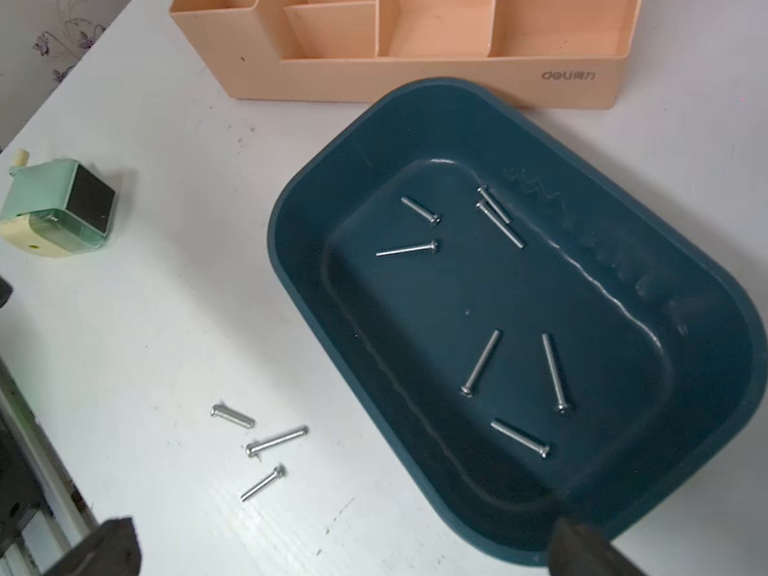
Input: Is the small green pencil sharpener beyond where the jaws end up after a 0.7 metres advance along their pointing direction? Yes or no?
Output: No
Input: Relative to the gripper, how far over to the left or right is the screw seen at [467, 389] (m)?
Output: Right: 0.081 metres
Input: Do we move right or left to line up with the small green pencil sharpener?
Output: Left
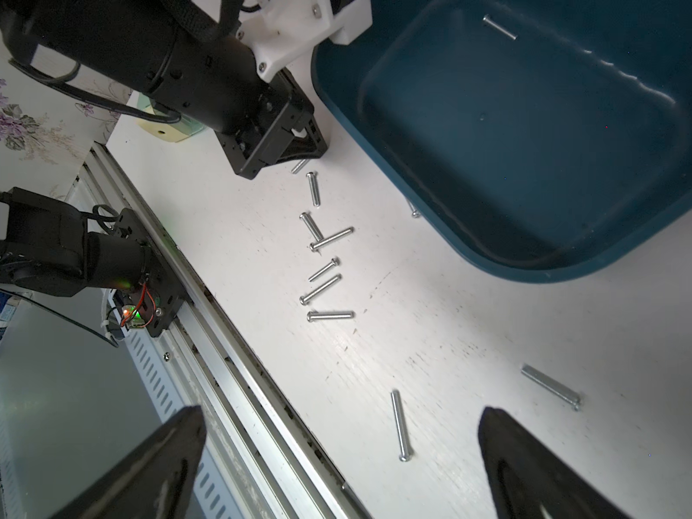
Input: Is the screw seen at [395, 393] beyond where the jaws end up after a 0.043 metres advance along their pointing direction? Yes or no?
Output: Yes
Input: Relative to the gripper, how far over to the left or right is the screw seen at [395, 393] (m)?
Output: Right: 0.045 metres
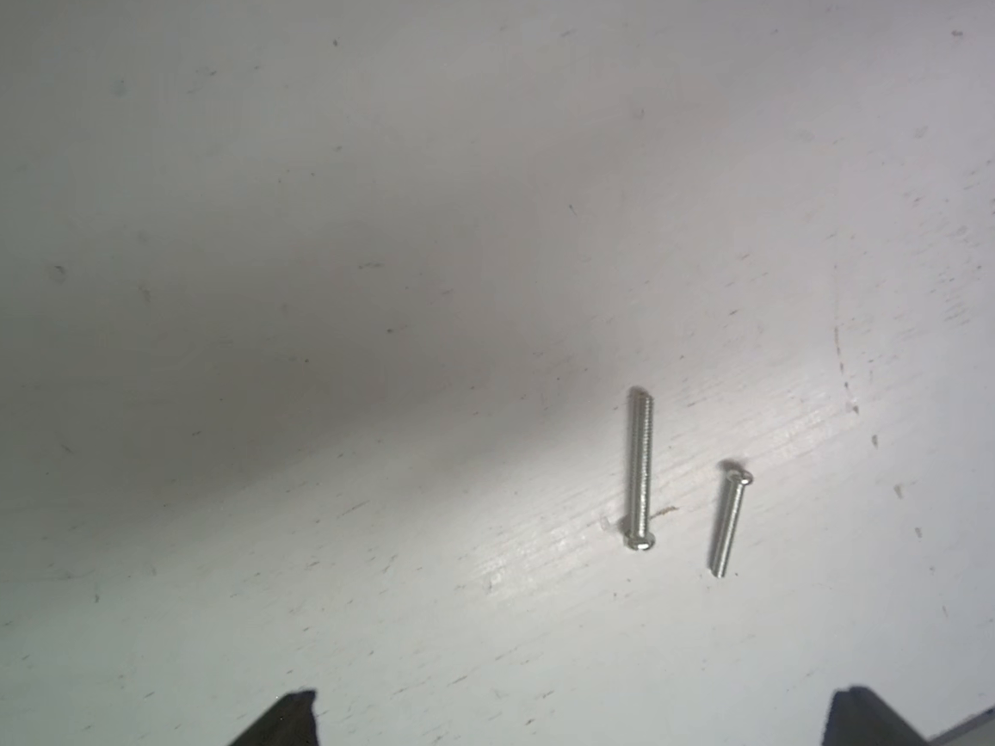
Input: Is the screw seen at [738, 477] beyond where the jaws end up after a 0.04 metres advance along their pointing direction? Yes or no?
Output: Yes
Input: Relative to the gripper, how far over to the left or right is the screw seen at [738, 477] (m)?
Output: Right: 0.047 metres
